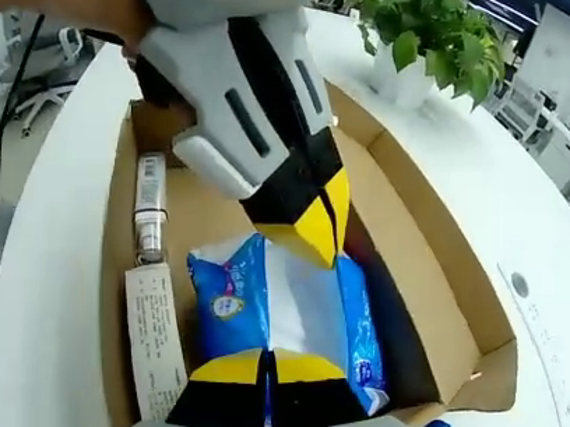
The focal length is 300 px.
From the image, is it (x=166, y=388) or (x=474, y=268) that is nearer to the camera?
(x=166, y=388)

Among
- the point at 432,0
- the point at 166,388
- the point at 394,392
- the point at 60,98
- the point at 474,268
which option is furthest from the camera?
the point at 60,98

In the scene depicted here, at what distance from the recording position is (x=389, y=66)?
52.6 cm

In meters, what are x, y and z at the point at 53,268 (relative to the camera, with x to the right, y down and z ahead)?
(-0.201, 0.047, 0.196)

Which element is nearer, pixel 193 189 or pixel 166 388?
pixel 166 388

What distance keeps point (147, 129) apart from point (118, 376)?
8.78 inches

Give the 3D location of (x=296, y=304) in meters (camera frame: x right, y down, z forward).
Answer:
(0.007, 0.047, 0.148)

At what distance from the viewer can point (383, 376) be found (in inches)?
5.80

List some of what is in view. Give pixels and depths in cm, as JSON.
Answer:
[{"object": "blue pack", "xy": [287, 310], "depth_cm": 14.5}]

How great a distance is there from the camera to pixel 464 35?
1.196ft

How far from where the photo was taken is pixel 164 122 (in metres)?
0.255

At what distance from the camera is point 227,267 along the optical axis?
0.486 feet

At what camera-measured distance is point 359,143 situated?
36.4 centimetres

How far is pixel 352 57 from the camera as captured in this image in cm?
75.2

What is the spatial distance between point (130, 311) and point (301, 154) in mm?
119

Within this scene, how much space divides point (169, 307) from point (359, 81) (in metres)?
0.631

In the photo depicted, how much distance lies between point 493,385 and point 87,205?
0.367 meters

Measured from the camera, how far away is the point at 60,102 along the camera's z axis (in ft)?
4.896
